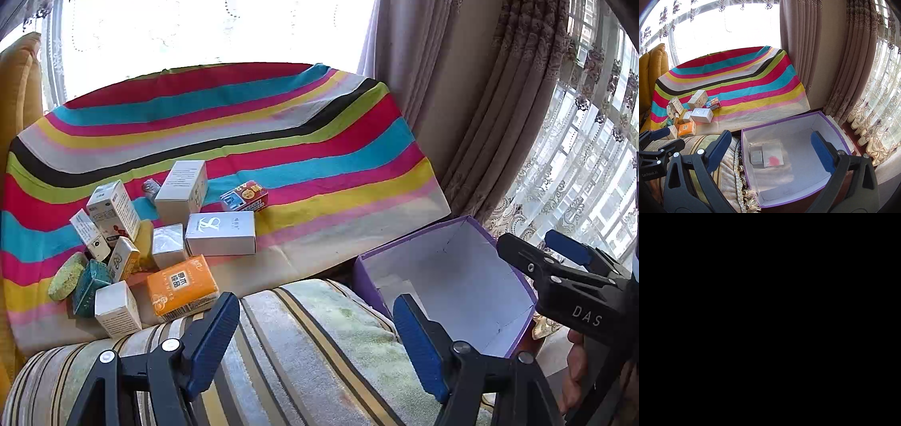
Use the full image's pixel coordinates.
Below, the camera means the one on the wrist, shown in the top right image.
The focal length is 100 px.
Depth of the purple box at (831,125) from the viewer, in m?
The purple box at (831,125) sits about 0.309m away.
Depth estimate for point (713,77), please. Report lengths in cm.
It's roughly 58.6cm from the lens.
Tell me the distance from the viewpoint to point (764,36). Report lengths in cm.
Depth: 66.8cm.
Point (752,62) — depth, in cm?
66.8cm or so.
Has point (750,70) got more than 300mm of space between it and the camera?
Yes.
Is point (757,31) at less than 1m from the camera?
Yes.
